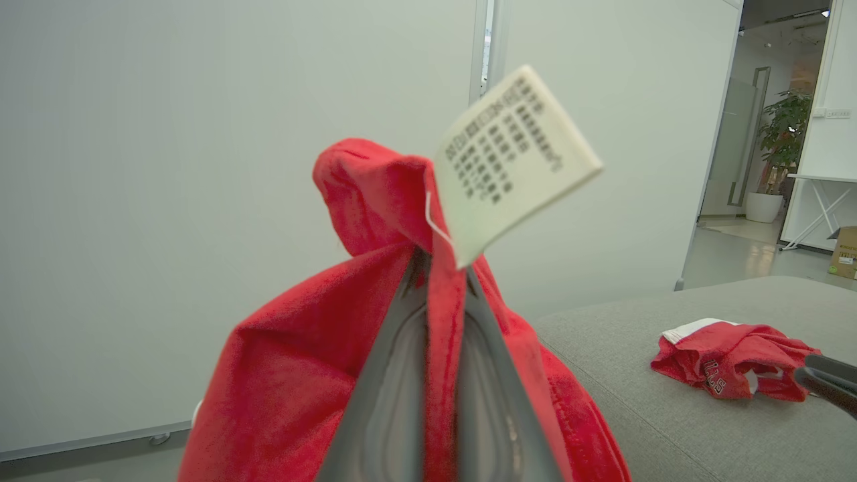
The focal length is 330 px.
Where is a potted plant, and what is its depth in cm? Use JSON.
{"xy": [787, 131], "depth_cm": 322.5}
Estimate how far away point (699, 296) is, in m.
0.735
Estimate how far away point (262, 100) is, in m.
0.581
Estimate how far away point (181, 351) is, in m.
0.621
